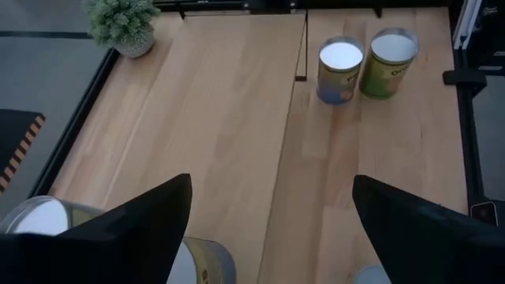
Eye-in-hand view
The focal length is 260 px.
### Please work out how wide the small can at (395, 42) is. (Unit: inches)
I'd put it at 2.4 in.

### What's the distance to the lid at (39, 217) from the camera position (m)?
The lid at (39, 217) sits about 0.203 m away.

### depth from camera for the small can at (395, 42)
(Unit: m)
Somewhere near 0.380 m.

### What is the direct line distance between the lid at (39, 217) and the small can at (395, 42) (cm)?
I get 47.3 cm.

